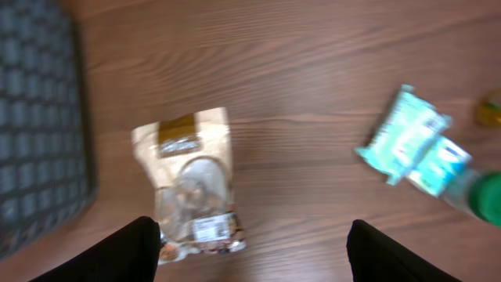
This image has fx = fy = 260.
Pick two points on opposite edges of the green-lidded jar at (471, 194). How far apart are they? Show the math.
True span: about 5.7 cm
Edge pixels: (470, 213), (474, 170)
Span in pixels = sqrt((474 - 470)^2 + (213 - 170)^2) = 43 px
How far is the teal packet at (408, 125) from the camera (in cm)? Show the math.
True span: about 11.8 cm
Edge pixels: (374, 167), (427, 102)
Span in pixels = sqrt((427 - 374)^2 + (167 - 102)^2) = 84 px
Distance from the camera = focal length * true span / span in pixels = 260 * 11.8 / 84 = 36.5 cm
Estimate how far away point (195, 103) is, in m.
0.414
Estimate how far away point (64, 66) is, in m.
0.366
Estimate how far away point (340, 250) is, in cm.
40.1
